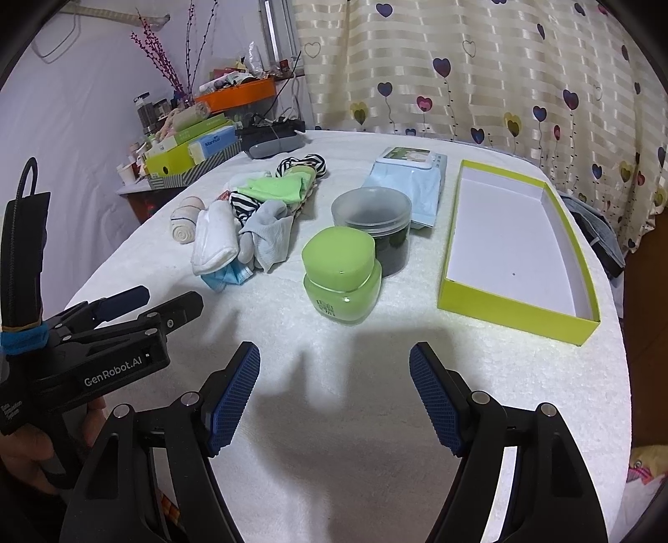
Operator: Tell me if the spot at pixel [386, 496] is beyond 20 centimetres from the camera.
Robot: No.
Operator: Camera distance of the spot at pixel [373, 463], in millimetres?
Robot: 126 millimetres.
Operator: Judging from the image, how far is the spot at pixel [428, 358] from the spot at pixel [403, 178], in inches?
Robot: 8.0 inches.
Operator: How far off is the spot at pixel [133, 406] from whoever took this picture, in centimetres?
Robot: 15.8 centimetres.
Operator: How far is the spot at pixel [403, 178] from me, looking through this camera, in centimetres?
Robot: 24.3 centimetres.
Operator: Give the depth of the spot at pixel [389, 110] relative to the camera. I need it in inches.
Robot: 24.5 inches.
